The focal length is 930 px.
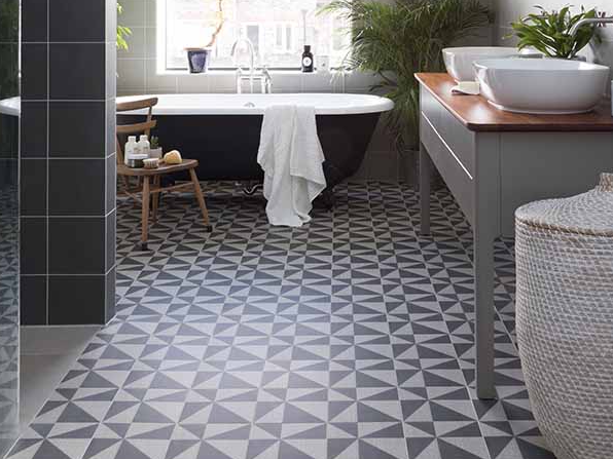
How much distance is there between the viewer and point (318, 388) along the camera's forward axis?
313cm

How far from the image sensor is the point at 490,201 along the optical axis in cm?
291

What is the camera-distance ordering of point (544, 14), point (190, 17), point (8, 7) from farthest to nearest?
point (190, 17)
point (544, 14)
point (8, 7)

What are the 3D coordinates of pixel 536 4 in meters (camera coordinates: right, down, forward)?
(1.36, -1.33, 5.44)

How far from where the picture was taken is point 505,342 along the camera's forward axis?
361cm

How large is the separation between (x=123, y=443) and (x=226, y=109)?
3411 mm

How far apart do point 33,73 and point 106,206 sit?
1.95ft

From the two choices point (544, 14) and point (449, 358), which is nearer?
point (449, 358)

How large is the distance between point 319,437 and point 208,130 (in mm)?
3460

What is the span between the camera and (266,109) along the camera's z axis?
577 centimetres

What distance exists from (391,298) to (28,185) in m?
1.65

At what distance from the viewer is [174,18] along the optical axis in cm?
763

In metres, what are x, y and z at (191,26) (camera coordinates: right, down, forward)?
(-0.95, -1.68, 7.63)

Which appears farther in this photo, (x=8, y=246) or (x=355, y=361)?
(x=355, y=361)

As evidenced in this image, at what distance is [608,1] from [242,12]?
167 inches

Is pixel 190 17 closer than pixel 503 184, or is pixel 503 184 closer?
pixel 503 184

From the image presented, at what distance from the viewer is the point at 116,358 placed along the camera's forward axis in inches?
135

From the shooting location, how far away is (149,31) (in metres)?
7.21

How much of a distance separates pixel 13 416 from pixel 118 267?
2.10m

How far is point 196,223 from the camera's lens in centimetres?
578

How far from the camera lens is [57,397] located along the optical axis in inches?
121

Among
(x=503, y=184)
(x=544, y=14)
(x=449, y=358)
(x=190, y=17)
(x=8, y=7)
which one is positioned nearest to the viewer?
(x=8, y=7)

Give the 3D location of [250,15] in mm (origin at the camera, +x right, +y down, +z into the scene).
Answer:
(-461, -1760, 7609)
